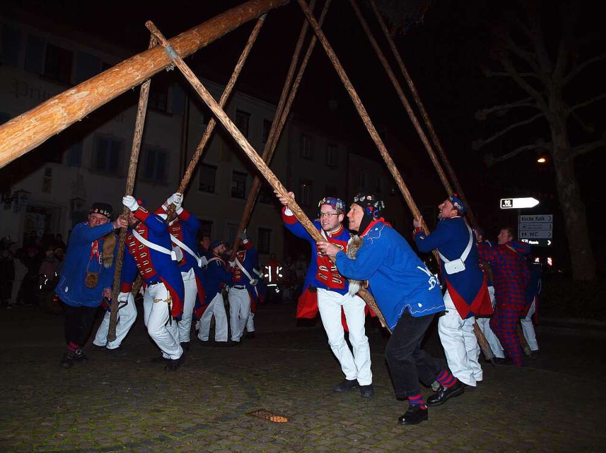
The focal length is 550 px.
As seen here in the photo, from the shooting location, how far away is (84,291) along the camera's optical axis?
22.6ft

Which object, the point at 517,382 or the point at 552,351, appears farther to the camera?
the point at 552,351

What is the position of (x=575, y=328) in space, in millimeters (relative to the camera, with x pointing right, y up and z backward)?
(6651, -2492, -13302)

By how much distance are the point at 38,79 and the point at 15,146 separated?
19.9 meters

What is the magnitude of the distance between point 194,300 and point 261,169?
351 cm

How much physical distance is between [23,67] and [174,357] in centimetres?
1792

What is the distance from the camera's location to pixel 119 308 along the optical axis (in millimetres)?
7609

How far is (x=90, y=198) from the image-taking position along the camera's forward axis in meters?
22.5

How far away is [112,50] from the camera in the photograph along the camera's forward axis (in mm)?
23420

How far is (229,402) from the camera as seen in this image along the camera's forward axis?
528 cm

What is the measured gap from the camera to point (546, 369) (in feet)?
25.9

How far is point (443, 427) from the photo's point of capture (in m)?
4.76

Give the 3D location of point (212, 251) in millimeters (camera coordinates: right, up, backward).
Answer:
(-1634, -447, -9842)

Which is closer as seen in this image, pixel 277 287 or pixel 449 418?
pixel 449 418

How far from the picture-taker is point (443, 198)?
139 feet

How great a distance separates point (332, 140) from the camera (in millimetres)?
36944

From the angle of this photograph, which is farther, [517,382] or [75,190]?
[75,190]

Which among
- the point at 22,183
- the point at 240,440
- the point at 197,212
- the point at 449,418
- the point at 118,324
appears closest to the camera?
the point at 240,440

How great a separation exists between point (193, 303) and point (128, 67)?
458 centimetres

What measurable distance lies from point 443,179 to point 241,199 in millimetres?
22991

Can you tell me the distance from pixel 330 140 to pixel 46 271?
2481cm

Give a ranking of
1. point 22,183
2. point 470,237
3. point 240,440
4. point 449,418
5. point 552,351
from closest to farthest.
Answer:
point 240,440 → point 449,418 → point 470,237 → point 552,351 → point 22,183

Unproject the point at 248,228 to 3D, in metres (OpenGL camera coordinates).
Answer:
(-2.97, -0.13, -29.79)
